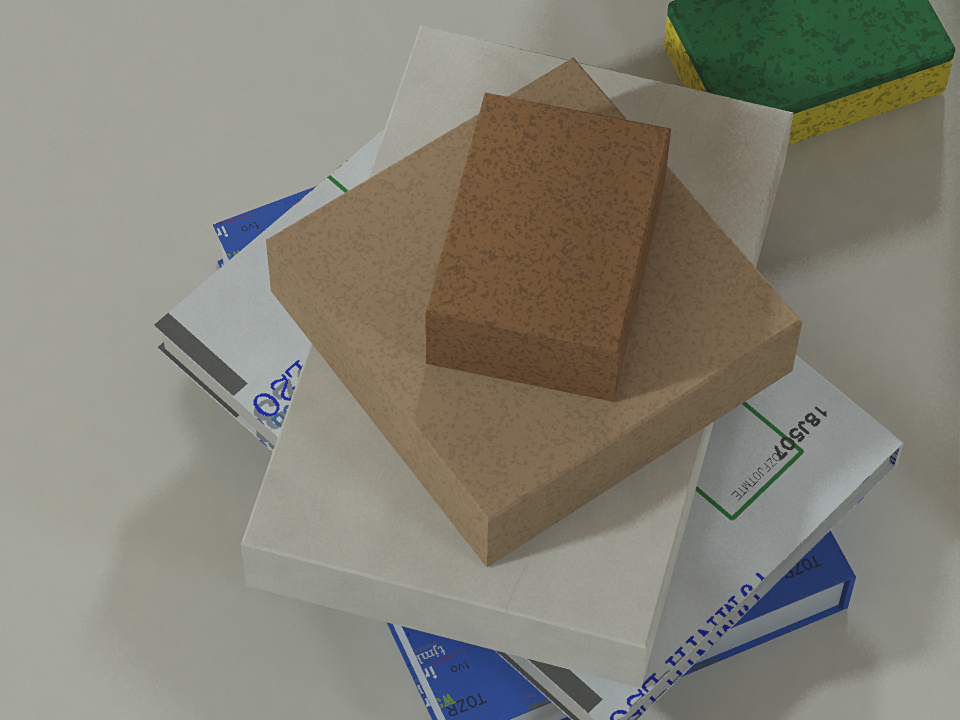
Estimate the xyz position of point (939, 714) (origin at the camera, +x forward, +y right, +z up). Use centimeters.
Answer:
(100.9, 14.5, -11.2)

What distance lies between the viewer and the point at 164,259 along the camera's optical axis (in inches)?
42.76

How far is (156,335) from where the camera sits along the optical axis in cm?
107.2

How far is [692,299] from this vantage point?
960 mm

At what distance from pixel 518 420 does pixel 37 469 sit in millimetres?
191

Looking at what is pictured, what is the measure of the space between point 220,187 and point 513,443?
20.9 centimetres

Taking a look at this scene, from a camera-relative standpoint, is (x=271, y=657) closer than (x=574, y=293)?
No

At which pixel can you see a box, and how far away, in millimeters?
(547,247), 931 millimeters

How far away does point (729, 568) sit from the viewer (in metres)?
0.988

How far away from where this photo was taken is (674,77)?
3.686ft

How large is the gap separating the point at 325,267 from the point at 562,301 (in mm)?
83

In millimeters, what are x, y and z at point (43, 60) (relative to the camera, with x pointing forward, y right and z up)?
(1125, -153, 105)

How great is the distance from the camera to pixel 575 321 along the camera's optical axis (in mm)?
919

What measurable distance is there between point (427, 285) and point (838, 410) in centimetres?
14.5

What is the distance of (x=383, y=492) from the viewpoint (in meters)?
0.965

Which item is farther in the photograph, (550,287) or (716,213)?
(716,213)

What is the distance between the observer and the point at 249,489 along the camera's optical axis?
1.045 meters
